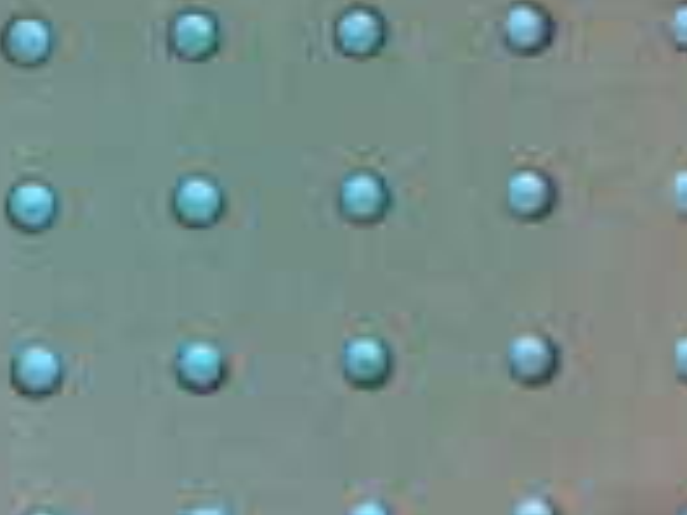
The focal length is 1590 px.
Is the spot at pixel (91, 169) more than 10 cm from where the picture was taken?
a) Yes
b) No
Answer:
a)
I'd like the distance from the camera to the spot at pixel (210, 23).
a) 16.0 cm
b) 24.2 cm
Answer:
b)
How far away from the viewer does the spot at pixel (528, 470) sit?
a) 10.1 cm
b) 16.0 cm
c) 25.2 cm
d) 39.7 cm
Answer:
c)
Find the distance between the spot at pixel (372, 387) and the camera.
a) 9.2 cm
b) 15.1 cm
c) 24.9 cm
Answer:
c)
